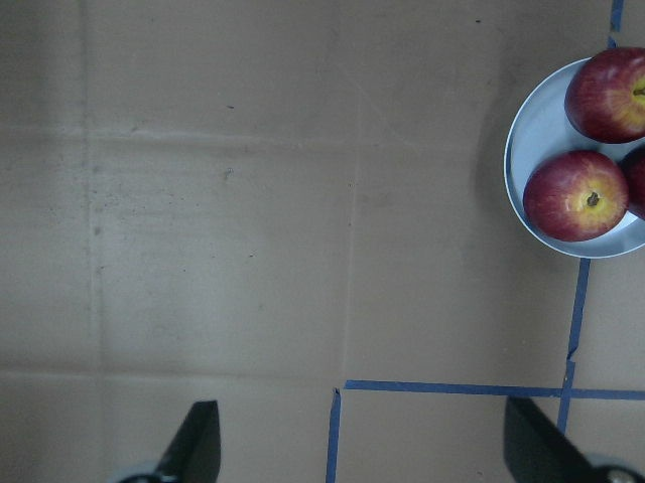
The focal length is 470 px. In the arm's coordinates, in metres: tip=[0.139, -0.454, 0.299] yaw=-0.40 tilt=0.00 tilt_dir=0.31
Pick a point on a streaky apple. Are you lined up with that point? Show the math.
Streaky apple: pixel (576, 195)
Spot straight below the gripper: (337, 272)
Error right in the image ≈ 0.196 m
Error up in the image ≈ 0.072 m
Image right, in the arm's axes = (cos(yaw), sin(yaw)) = (cos(-0.40), sin(-0.40)) = (0.921, -0.389)
Image up, in the arm's axes = (-sin(yaw), cos(yaw)) = (0.389, 0.921)
Move = error right · image right + error up · image up = 0.196 · (0.921, -0.389) + 0.072 · (0.389, 0.921) = (0.209, -0.010) m
Target = tip + move = (0.139, -0.454) + (0.209, -0.010) = (0.348, -0.464) m
Distance to move = √(0.209² + (-0.010)²) = 0.209 m
Lined up (within 0.02 m)? 0.209 ≥ 0.02, so no
